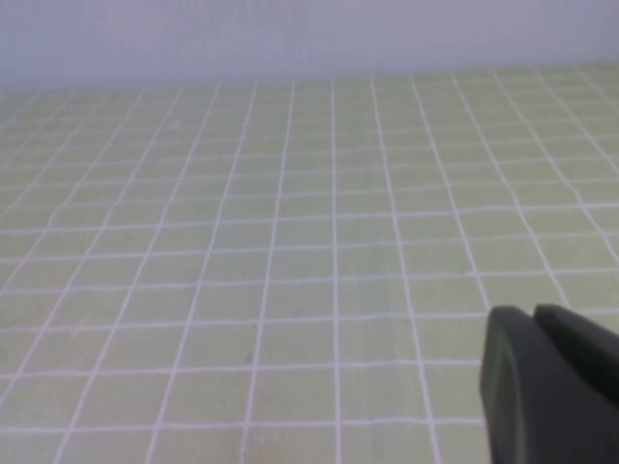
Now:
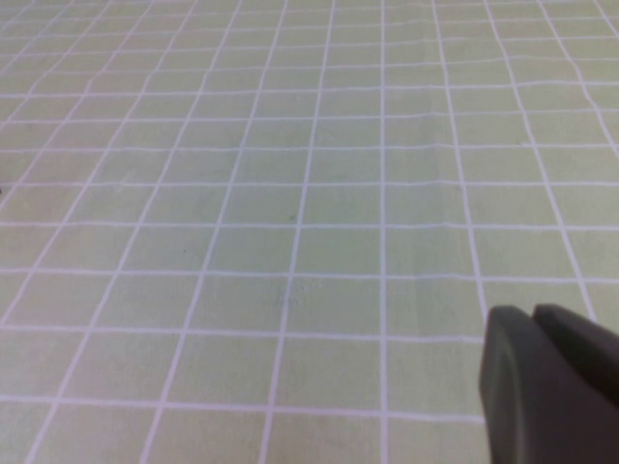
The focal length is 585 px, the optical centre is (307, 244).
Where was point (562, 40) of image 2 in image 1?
[499, 164]
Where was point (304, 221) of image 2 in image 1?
[260, 362]
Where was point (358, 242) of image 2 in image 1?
[313, 384]
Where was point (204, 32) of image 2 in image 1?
[165, 161]
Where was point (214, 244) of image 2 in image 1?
[169, 392]
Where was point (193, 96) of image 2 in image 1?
[153, 229]
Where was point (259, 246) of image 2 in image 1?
[215, 392]
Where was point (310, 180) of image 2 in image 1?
[266, 316]
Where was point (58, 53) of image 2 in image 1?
[21, 187]
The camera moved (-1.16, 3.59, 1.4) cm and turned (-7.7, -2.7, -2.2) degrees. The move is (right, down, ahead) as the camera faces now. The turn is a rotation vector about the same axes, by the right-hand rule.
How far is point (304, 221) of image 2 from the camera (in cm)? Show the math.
Same point in image 1: (260, 362)
Lens distortion: small
With the camera's turn undone = (260, 362) rotated by (7.7, 2.7, 2.2) degrees = (285, 280)
Shift in y = 280 - 221 = 59 px
Pixels from centre = 280 - 244 = 36 px
Depth = (focal length * move down - pixels from centre * move ahead) / shift = (585 * 3.59 - 36 * 1.4) / 59 = (2100.15 - 50.4) / 59 = 2049.75 / 59 = 34.7 cm
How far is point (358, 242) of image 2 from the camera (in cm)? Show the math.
Same point in image 1: (313, 384)
Lens distortion: small
With the camera's turn undone = (313, 384) rotated by (7.7, 2.7, 2.2) degrees = (336, 304)
Shift in y = 304 - 242 = 62 px
Pixels from centre = 304 - 244 = 60 px
Depth = (focal length * move down - pixels from centre * move ahead) / shift = (585 * 3.59 - 60 * 1.4) / 62 = (2100.15 - 84) / 62 = 2016.15 / 62 = 32.5 cm
